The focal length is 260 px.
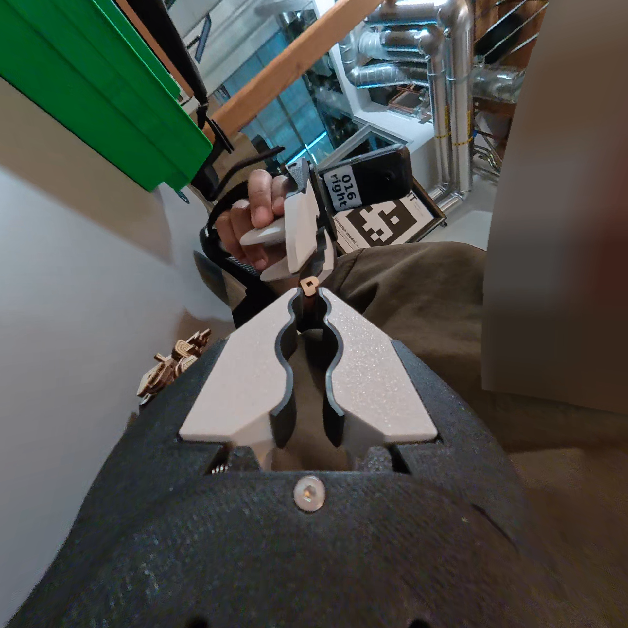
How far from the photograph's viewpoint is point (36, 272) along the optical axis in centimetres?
14.6

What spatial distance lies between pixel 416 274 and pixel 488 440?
28.7cm

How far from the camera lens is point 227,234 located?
0.810ft

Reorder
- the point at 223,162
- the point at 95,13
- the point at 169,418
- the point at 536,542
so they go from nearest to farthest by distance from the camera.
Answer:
the point at 536,542, the point at 169,418, the point at 95,13, the point at 223,162

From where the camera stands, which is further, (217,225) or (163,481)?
(217,225)

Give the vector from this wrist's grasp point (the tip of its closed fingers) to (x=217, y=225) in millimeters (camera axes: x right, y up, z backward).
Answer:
(-91, 69, -94)

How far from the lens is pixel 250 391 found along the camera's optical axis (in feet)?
0.246

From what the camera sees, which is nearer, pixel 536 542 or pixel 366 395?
pixel 536 542

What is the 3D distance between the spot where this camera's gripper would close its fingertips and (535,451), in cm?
22.6

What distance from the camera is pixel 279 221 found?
0.192 meters

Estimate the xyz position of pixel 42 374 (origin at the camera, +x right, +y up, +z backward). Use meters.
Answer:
(-0.123, -0.027, -0.119)

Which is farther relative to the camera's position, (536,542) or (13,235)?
(13,235)

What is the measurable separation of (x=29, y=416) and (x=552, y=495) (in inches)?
12.22

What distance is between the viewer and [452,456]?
0.060 metres

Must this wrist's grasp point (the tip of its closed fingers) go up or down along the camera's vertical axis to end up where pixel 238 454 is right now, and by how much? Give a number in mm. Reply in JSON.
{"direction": "down", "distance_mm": 46}

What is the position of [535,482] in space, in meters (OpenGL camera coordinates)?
(0.164, -0.124, -0.195)

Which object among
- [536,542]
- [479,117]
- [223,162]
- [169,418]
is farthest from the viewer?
[223,162]

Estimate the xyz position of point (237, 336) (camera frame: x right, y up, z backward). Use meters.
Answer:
(-0.028, -0.008, -0.096)

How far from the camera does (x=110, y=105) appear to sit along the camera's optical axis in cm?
25.8

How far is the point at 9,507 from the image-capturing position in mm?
89

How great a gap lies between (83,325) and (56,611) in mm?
150

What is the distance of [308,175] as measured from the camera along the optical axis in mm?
212

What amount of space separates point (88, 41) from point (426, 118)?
3677 millimetres

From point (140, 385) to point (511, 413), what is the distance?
289mm

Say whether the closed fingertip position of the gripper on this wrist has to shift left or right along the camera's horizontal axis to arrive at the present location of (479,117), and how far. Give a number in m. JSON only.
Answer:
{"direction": "right", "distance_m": 1.709}

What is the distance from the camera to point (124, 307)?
0.185 meters

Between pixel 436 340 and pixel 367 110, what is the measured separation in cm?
465.8
